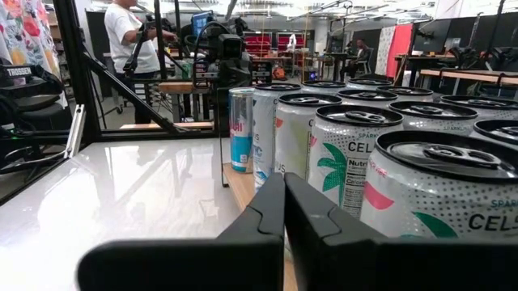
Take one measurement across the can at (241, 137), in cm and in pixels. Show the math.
Actual size ≈ 13.5 cm
Edges: (241, 87), (241, 171)
Size in the image = 171 − 87 = 84 px
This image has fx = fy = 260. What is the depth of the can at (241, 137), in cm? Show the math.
Depth = focal length × actual size / size in the image = 260 × 13.5 / 84 = 41.8 cm
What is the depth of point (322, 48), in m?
5.27
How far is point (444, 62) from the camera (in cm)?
386.2
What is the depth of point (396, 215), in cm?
11.1
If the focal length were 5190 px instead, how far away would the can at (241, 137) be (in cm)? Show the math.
Depth = focal length × actual size / size in the image = 5190 × 13.5 / 84 = 834.1 cm
